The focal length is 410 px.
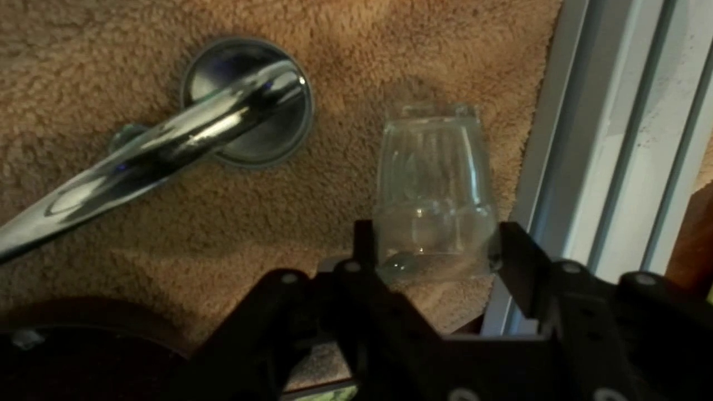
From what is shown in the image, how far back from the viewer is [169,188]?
14.6cm

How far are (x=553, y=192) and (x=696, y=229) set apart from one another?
174mm

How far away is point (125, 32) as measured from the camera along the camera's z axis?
0.420 feet

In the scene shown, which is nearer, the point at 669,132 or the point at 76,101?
the point at 76,101

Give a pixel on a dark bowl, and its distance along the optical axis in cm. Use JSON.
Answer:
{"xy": [84, 357], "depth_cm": 14.1}

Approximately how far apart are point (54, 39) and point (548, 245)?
20.4 centimetres

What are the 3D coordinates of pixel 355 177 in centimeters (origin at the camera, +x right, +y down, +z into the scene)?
(-0.2, -1.0, 17.3)

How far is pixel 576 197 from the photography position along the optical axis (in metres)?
0.179

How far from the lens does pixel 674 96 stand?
183 mm

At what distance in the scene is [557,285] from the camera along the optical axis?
0.114m

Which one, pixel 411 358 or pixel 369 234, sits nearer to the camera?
pixel 411 358

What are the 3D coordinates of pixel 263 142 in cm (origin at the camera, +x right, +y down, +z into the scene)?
(-3.4, -2.1, 14.6)

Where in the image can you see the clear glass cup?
[435,166]

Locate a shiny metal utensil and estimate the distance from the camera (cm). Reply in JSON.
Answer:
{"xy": [167, 139], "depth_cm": 12.9}

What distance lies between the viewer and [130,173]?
0.416 ft

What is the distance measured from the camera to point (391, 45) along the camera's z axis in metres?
0.164

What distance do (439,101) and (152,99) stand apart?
0.112 meters

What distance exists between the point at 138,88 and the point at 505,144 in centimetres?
15.8

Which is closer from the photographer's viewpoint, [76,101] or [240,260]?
[76,101]

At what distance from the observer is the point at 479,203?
0.155 metres
